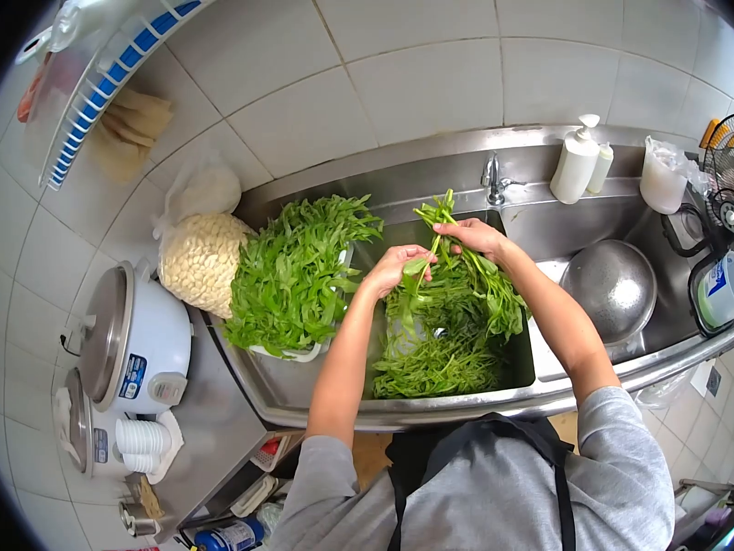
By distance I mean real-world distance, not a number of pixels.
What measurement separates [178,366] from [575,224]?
1.28 metres

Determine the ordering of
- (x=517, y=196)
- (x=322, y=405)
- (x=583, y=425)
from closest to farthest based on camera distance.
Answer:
1. (x=583, y=425)
2. (x=322, y=405)
3. (x=517, y=196)

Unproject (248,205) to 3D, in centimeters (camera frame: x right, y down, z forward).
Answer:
(-35.2, -20.6, 76.7)

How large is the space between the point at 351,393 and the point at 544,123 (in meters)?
0.70

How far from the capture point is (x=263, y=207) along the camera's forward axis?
0.77 m

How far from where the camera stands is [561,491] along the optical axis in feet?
0.47

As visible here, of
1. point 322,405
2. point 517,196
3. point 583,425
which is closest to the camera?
point 583,425

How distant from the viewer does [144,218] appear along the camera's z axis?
62.2cm

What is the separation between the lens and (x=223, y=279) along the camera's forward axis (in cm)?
64.0

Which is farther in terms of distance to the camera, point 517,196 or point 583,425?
point 517,196

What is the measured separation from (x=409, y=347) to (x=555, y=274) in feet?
1.93

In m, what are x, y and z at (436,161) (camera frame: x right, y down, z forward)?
(0.176, -0.294, 0.668)

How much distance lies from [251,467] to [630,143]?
5.052ft

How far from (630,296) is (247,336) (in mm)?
987

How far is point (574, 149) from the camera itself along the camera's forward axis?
1.423 ft

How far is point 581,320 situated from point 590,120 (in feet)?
1.36

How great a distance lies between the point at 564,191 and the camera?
1.828ft

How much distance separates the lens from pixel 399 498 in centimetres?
21.2

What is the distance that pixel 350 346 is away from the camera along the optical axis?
37.7 centimetres

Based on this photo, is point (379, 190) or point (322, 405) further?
point (379, 190)

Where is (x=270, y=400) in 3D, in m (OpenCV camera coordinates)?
(-0.233, 0.295, 0.598)

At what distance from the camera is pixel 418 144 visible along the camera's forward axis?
0.61 meters
